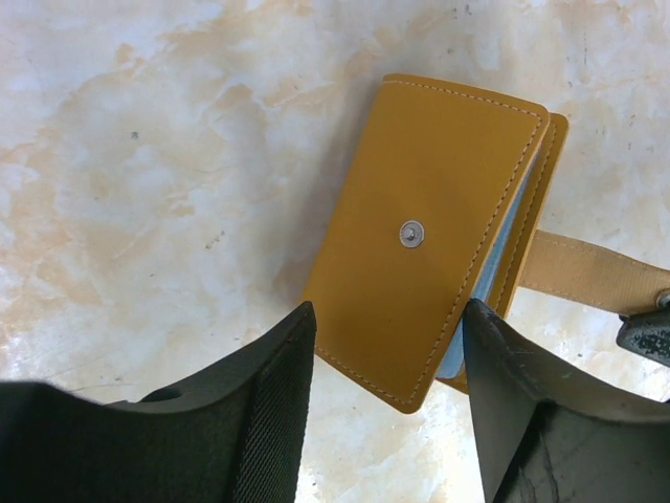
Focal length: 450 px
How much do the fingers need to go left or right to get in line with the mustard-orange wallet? Right by 1.4 cm
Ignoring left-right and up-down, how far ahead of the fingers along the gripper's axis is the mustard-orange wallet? About 1.5 cm
